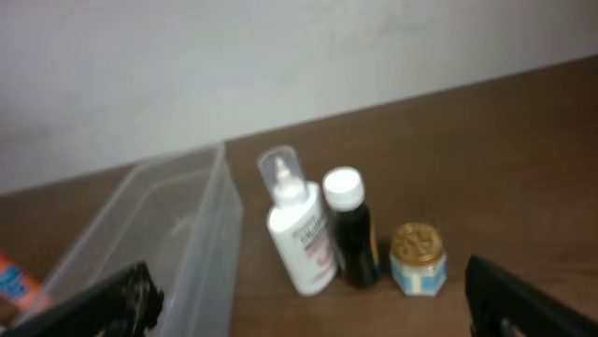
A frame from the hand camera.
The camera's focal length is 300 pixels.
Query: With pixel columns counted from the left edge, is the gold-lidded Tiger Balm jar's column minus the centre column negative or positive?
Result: positive
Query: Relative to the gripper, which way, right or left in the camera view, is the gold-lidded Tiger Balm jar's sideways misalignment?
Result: right
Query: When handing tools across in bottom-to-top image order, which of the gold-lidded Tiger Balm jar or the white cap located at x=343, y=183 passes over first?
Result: the gold-lidded Tiger Balm jar
